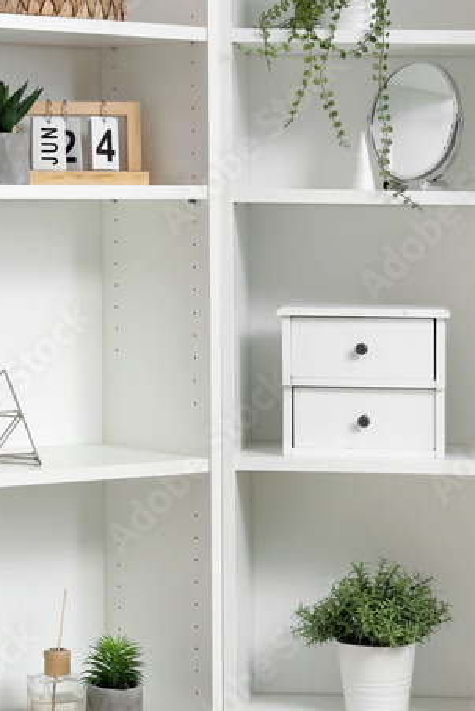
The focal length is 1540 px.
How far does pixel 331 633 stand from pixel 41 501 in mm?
522

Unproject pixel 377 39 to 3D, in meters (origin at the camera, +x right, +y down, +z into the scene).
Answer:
(0.21, -0.47, 2.31)

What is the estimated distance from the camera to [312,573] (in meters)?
2.63

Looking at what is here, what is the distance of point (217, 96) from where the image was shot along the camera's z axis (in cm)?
234

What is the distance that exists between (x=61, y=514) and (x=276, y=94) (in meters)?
0.78

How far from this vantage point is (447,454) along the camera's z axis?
7.93 ft

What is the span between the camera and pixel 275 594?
2639mm

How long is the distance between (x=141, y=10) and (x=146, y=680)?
1.06m

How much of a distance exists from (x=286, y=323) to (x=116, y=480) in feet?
1.27

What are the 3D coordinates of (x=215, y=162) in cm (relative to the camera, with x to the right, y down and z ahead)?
(-3, -29, 234)

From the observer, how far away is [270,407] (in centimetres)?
264

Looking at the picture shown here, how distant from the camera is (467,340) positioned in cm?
257

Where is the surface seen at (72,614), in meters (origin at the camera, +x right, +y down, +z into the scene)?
(-0.27, 0.43, 2.55)

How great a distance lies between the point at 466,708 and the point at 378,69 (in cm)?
104

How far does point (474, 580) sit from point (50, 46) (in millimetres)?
1109

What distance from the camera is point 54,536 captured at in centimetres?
254

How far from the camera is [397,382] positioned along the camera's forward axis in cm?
238

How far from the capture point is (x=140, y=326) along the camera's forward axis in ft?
8.21
